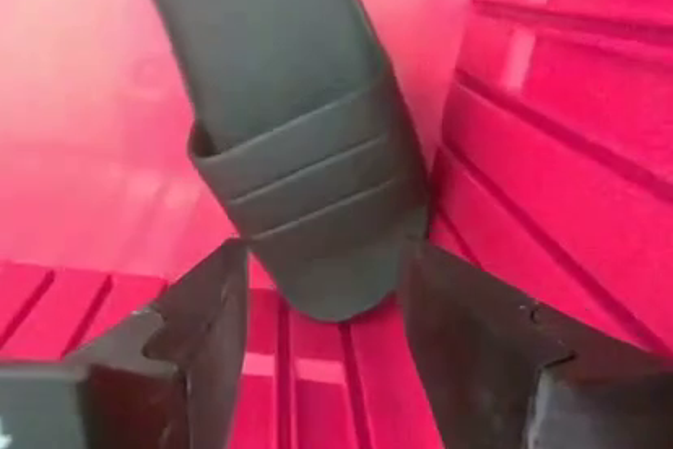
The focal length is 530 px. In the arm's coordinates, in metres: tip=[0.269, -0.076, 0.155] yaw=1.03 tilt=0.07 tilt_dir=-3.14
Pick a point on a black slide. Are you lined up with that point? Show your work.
Black slide: pixel (303, 142)
Going straight down, the gripper lands at: (312, 138)
Offset right in the image ≈ -0.004 m
Offset up in the image ≈ -0.001 m
Image right, in the arm's axes = (cos(yaw), sin(yaw)) = (cos(1.03), sin(1.03)) = (0.515, 0.857)
Image up, in the arm's axes = (-sin(yaw), cos(yaw)) = (-0.857, 0.515)
Move = offset right * image right + offset up * image up = -0.004 * (0.515, 0.857) + (-0.001) * (-0.857, 0.515) = (-0.001, -0.004) m
Goal = tip + move = (0.269, -0.076) + (-0.001, -0.004) = (0.268, -0.080) m
Distance to move = sqrt((-0.001)^2 + (-0.004)^2) = 0.004 m
Lined up (within 0.02 m)? 0.004 < 0.02, so yes
